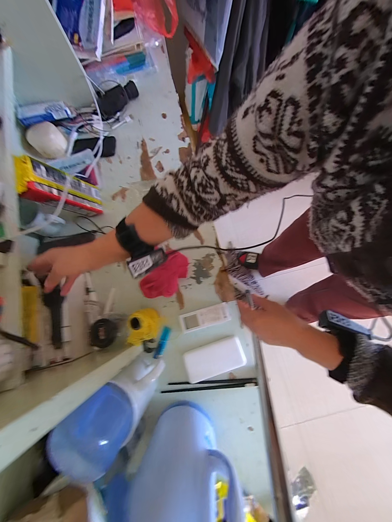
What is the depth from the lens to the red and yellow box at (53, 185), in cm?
44.5
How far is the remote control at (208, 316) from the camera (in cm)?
45.1
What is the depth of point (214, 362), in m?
0.43
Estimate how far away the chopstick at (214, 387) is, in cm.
42.1
